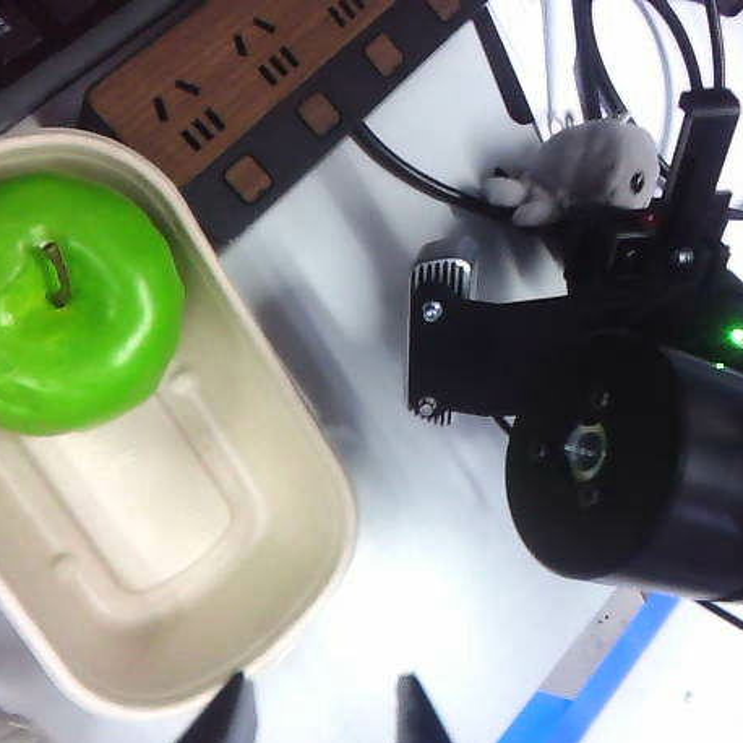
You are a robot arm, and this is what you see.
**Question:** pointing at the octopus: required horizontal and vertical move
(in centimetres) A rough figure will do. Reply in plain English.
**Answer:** I'd say 9 cm right and 1 cm up.

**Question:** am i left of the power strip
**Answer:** No.

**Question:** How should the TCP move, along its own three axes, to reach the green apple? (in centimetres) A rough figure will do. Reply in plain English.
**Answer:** The move is 9 cm left, 0 cm up and 13 cm forward.

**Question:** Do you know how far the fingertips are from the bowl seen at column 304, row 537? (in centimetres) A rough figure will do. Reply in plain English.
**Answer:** About 19 cm from the bowl.

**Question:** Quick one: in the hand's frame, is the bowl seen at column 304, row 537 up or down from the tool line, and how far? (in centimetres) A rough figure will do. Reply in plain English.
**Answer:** The up/down offset of the bowl seen at column 304, row 537 from the tool axis, in the gripper's frame, is 11 cm down.

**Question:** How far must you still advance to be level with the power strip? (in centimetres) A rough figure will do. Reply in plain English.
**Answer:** 24 cm along the approach axis.

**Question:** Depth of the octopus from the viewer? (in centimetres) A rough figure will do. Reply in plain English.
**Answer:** It's 33 cm away.

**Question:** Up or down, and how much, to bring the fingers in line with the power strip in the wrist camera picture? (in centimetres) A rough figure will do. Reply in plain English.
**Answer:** The power strip is 5 cm up.

